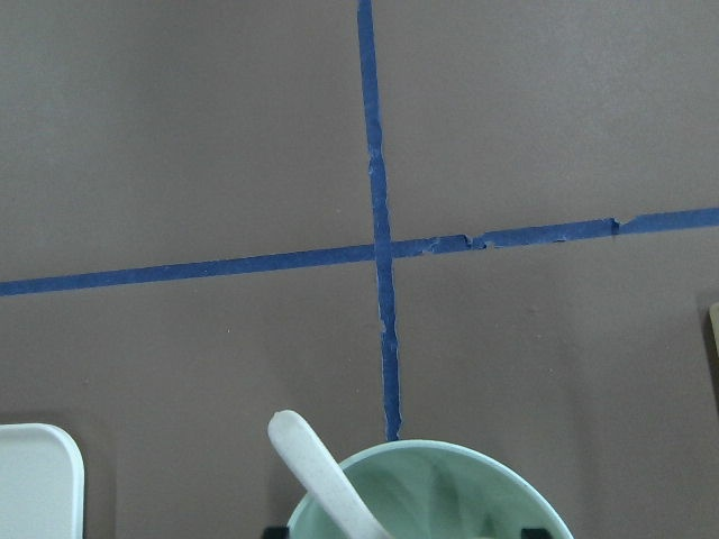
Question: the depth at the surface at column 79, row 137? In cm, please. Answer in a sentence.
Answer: From where the picture was taken, the surface at column 79, row 137 is about 37.0 centimetres away.

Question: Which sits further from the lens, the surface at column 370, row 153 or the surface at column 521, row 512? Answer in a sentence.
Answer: Between the surface at column 521, row 512 and the surface at column 370, row 153, the more distant from the lens is the surface at column 370, row 153.

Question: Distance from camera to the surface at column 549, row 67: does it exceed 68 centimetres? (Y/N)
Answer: N.

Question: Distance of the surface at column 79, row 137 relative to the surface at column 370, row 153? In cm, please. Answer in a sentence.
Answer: Taking depth into account, the surface at column 370, row 153 and the surface at column 79, row 137 are 21.4 centimetres apart.

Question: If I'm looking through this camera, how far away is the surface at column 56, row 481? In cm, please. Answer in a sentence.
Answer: The surface at column 56, row 481 has a depth from the camera of 32.2 centimetres.

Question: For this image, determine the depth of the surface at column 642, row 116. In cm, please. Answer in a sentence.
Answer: Relative to the camera, the surface at column 642, row 116 sits at a depth of 28.9 centimetres.

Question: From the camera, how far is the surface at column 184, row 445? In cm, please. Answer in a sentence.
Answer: The photo places the surface at column 184, row 445 at a depth of 31.1 centimetres.

